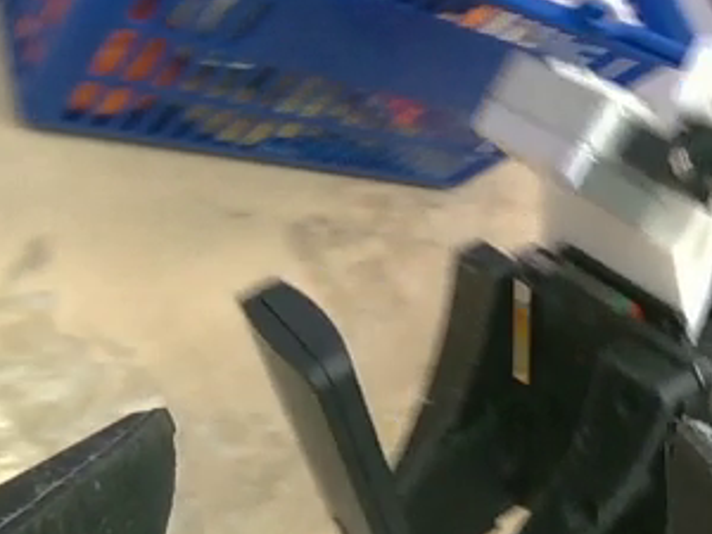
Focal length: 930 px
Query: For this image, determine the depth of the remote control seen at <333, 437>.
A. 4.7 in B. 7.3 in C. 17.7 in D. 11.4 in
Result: B
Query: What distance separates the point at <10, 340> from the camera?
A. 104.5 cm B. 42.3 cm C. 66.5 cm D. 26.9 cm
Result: B
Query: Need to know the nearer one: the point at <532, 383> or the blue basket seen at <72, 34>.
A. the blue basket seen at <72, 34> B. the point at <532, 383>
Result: B
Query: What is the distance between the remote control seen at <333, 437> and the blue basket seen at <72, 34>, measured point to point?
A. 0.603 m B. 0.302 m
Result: B
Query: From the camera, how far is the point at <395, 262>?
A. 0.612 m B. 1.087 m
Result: A
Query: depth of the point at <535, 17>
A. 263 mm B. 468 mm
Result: B
